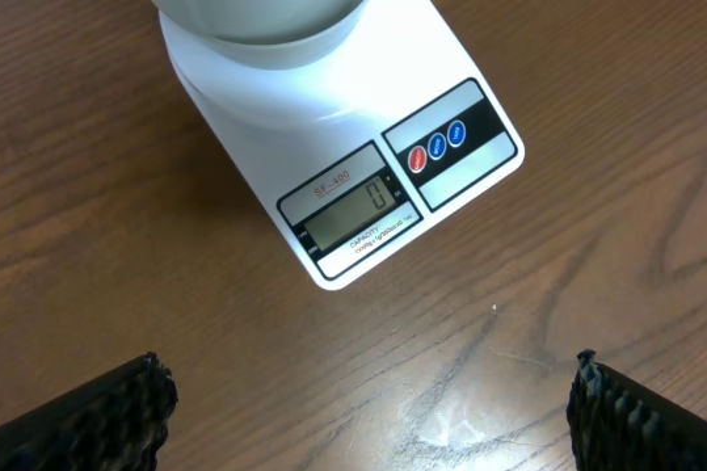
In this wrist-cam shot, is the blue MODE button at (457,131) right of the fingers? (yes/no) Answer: Yes.
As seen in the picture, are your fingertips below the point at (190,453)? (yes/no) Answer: No.
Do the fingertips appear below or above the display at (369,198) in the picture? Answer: The fingertips appear below the display at (369,198) in the picture.
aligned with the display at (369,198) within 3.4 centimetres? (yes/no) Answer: Yes.
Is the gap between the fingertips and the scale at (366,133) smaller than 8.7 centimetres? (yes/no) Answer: No.
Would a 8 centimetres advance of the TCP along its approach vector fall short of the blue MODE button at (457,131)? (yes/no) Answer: Yes.
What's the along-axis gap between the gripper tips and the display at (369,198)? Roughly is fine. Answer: Around 6 inches forward.
